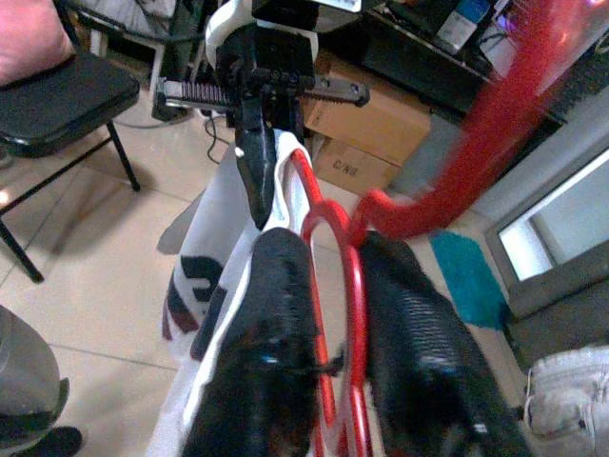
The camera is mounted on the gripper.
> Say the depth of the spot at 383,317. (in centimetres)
6.3 centimetres
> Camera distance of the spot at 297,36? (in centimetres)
20.1 centimetres
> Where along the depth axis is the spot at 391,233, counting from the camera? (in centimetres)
6.6 centimetres
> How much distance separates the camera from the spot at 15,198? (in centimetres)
90.6 centimetres
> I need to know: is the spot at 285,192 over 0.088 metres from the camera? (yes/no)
yes
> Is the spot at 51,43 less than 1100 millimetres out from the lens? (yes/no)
yes
